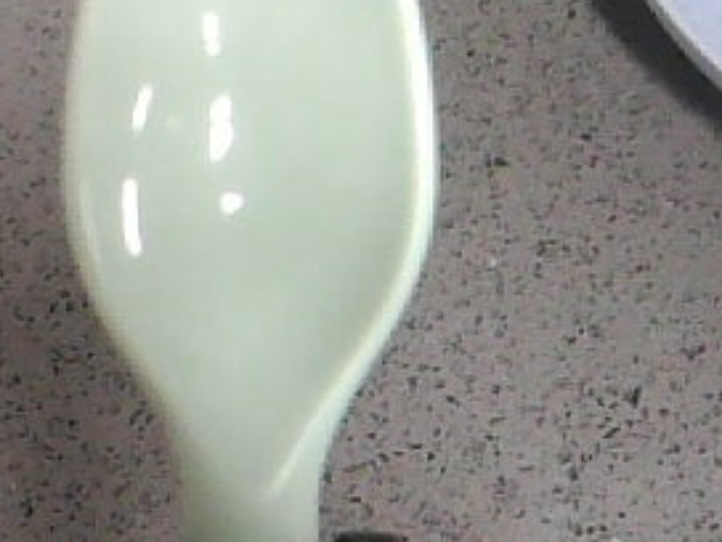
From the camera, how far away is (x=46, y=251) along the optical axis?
0.32 m

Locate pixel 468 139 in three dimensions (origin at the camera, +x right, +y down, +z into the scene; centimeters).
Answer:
(2.7, -3.3, 33.5)

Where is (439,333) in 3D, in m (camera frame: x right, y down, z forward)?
(0.018, 0.015, 0.313)

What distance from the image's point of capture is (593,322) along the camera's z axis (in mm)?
313

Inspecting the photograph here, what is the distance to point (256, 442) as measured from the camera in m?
0.12

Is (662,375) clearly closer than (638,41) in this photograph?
Yes

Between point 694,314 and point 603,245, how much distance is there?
2.6 cm

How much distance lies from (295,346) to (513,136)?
0.732 feet

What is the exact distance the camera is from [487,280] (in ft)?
1.04

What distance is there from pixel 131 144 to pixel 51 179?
217 mm

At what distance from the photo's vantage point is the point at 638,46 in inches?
13.73

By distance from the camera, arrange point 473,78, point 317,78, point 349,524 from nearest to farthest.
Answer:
1. point 317,78
2. point 349,524
3. point 473,78

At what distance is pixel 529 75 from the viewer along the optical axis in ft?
1.13

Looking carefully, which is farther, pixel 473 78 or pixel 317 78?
pixel 473 78

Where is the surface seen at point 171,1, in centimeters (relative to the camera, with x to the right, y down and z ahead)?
(-1.8, -2.5, 12.2)

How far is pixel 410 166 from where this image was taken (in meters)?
0.12

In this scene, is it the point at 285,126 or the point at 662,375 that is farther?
the point at 662,375

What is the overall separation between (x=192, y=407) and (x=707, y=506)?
0.657 feet

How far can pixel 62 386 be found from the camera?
30.7cm

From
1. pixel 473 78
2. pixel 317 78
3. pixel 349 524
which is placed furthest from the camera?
pixel 473 78

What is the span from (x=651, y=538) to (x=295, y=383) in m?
0.19

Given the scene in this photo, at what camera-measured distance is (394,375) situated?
308 mm
